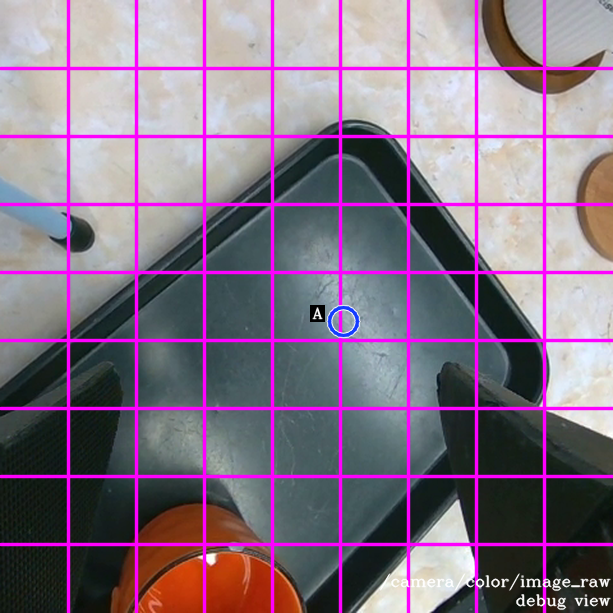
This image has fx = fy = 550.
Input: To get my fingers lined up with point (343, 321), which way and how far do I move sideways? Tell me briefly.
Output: 4.3 cm right, approximately.
